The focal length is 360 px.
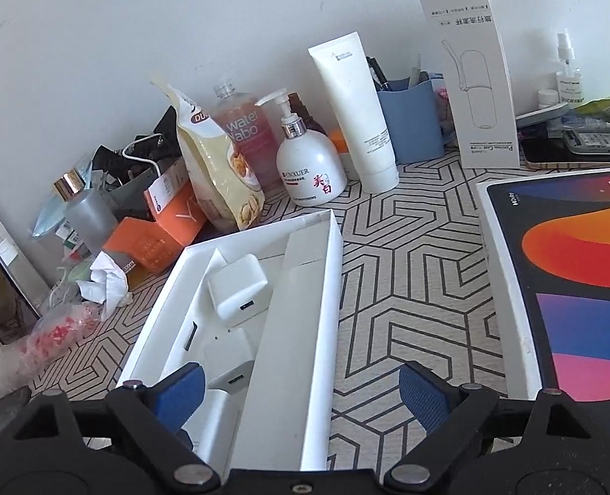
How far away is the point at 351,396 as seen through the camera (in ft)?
0.745

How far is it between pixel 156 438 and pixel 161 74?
0.598m

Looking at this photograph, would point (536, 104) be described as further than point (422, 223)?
Yes

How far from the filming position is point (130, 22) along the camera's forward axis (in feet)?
1.545

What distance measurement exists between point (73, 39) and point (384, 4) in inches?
21.00

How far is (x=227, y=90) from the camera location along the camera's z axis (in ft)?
1.540

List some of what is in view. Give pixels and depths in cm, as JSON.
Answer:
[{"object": "white tube", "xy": [354, 115], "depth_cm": 37.4}, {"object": "Redmi Pad SE box", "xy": [603, 297], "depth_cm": 16.2}, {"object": "tall white carton", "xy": [473, 75], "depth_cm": 32.7}, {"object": "rounded charger", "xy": [237, 295], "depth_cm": 31.1}, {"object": "blue cup", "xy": [408, 122], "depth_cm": 42.2}]

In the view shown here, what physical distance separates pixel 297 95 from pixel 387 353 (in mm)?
373

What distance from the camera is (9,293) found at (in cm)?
42.9

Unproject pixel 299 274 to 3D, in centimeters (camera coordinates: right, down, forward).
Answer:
(-0.4, 2.2, 30.0)

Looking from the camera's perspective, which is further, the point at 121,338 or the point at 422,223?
the point at 121,338

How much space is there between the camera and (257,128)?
0.485m

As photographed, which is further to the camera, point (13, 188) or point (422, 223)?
point (13, 188)

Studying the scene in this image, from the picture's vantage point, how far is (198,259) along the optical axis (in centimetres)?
38.8

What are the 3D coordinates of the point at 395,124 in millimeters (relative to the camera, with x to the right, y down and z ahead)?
(110, -153, 427)

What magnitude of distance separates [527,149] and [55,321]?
64.4 centimetres

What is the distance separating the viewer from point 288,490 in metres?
0.051

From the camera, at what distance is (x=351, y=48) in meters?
0.357
